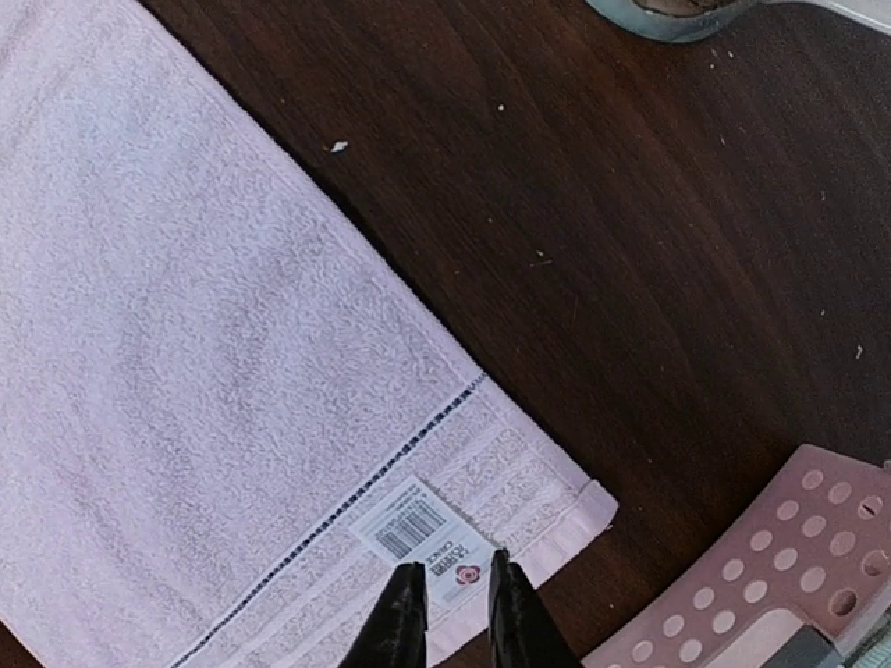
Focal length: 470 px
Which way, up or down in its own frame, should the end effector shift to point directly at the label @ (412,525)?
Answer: It's down in the gripper's frame.
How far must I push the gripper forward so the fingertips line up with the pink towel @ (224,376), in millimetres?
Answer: 62 mm along the approach axis.
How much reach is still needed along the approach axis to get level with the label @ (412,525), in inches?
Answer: About 1.9 in.
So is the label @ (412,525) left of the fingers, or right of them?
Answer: Pretty sure it's left.
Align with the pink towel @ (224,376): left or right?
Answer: Left.
